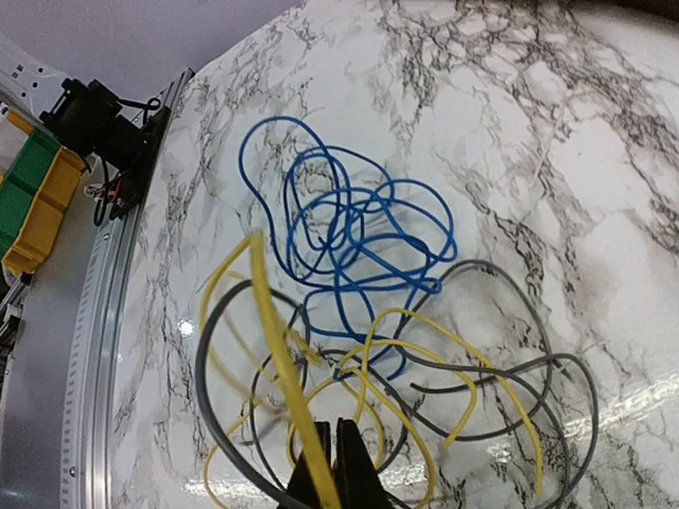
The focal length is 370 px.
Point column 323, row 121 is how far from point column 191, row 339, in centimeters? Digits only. 18.1
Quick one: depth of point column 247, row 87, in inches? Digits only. 14.6
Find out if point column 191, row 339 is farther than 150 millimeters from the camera Yes
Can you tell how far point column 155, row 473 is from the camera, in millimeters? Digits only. 193
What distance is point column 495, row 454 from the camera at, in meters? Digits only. 0.113
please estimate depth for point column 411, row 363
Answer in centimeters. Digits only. 14.8
